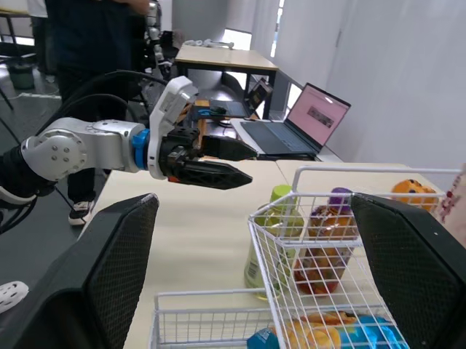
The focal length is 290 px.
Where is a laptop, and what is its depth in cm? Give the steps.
Position in the image: (317, 112)
Opposite edges: (262, 149), (343, 101)
Apparent span = sqrt((343 - 262)**2 + (149 - 101)**2) = 94 px
Actual span ~ 35.8 cm
Depth = focal length * actual span / apparent span = 290 * 35.8 / 94 = 110.4 cm
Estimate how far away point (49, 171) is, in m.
0.312
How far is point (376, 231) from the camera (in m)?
0.086
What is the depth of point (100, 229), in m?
0.069
